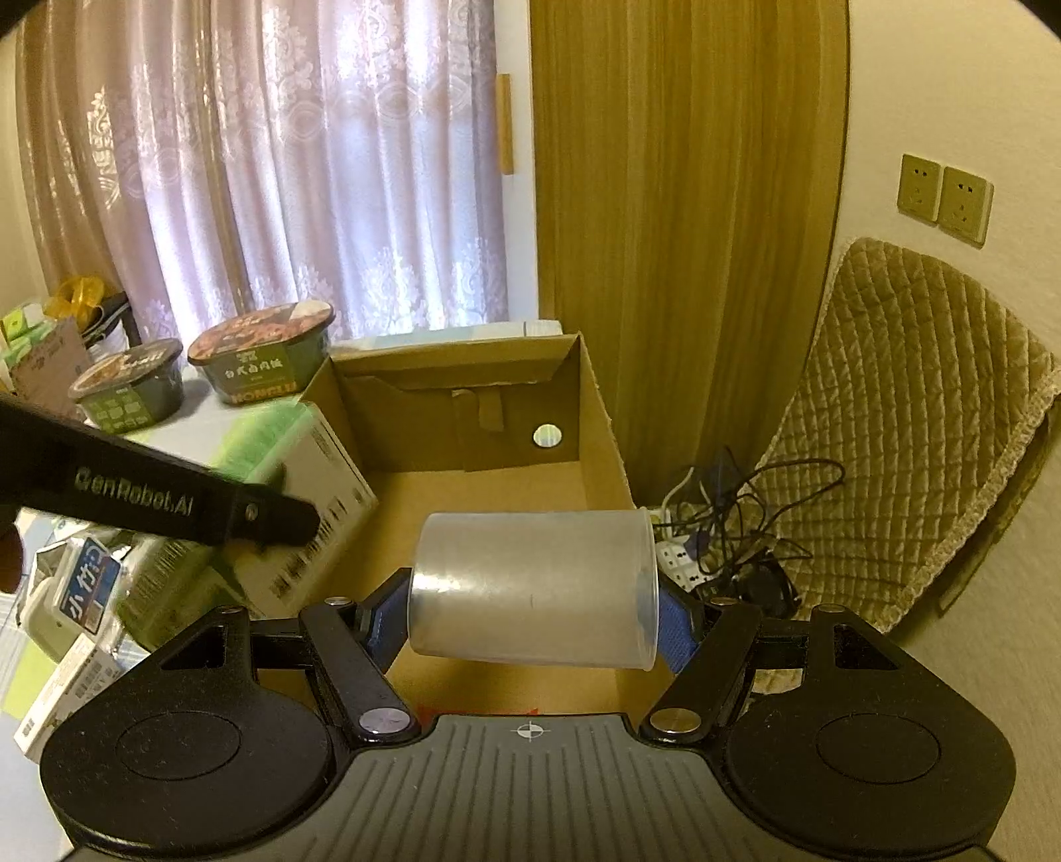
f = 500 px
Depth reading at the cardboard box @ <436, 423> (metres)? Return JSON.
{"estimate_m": 0.432}
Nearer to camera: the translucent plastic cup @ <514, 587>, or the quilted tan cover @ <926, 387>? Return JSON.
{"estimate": "translucent plastic cup"}
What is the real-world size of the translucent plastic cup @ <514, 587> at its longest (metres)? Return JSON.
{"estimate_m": 0.063}
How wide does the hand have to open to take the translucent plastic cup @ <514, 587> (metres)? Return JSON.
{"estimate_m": 0.042}
